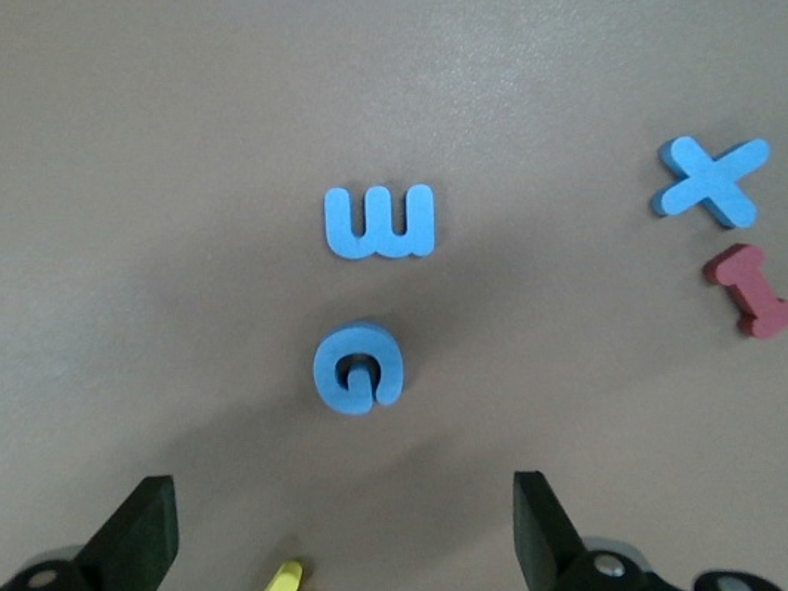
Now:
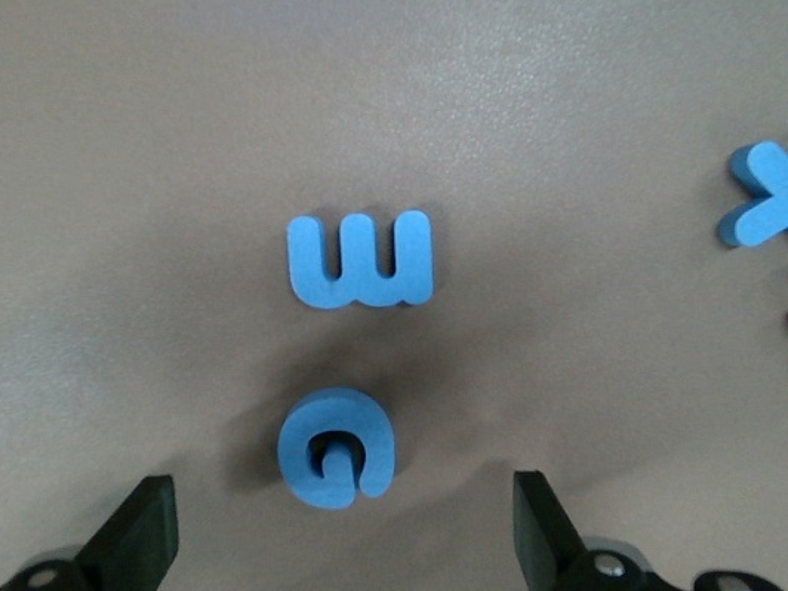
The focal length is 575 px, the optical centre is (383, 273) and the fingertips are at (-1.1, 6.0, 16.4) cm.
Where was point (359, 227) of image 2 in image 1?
[379, 197]
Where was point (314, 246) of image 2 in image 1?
[345, 211]
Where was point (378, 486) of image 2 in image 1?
[390, 396]
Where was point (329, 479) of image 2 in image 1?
[352, 391]
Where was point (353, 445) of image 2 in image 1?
[372, 364]
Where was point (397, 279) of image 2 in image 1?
[408, 236]
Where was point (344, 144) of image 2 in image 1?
[368, 133]
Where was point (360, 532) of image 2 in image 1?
[375, 434]
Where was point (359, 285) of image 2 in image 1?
[378, 240]
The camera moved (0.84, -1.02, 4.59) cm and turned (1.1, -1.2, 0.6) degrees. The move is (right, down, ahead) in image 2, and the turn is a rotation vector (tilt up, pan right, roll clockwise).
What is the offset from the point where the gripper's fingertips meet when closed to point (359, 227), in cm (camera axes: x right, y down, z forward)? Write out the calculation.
Match in image 1: (379, 197)
Lens distortion: small
Corrected for the turn = (379, 197) rotated by (-1.1, 1.2, -0.6) degrees = (390, 208)
Disparity in x = 390 − 359 = 31 px
Pixels from centre = 390 − 383 = 7 px
Depth = (focal length × move right − pixels from centre × move ahead) ÷ disparity = (575 × 0.84 − 7 × 4.59) ÷ 31 = (483 − 32.13) ÷ 31 = 450.87 ÷ 31 = 14.5 cm
Right of the camera = (x − centre x) × depth ÷ focal length = (359 − 383) × 14.5 ÷ 575 = -0.6 cm
Down from the camera = (y − centre y) × depth ÷ focal length = (227 − 273) × 14.5 ÷ 575 = -1.2 cm
From the fingertips = (right, down, depth) − fingertips = (-0.6, -1.2, 14.5) − (-1.1, 6.0, 16.4) = (0.5, -7.2, -1.9) cm
Would closing now pinch that exact spot? no
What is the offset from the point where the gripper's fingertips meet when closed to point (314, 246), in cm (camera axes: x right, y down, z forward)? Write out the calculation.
Match in image 1: (345, 211)
Lens distortion: small
Corrected for the turn = (345, 211) rotated by (-1.1, 1.2, -0.6) degrees = (357, 223)
Disparity in x = 357 − 314 = 43 px
Pixels from centre = 357 − 383 = -26 px
Depth = (focal length × move right − pixels from centre × move ahead) ÷ disparity = (575 × 0.84 − (-26) × 4.59) ÷ 43 = (483 − (-119.34)) ÷ 43 = 602.34 ÷ 43 = 14.0 cm
Right of the camera = (x − centre x) × depth ÷ focal length = (314 − 383) × 14.0 ÷ 575 = -1.7 cm
Down from the camera = (y − centre y) × depth ÷ focal length = (246 − 273) × 14.0 ÷ 575 = -0.7 cm
From the fingertips = (right, down, depth) − fingertips = (-1.7, -0.7, 14.0) − (-1.1, 6.0, 16.4) = (-0.6, -6.7, -2.4) cm
Would closing now pinch that exact spot? no
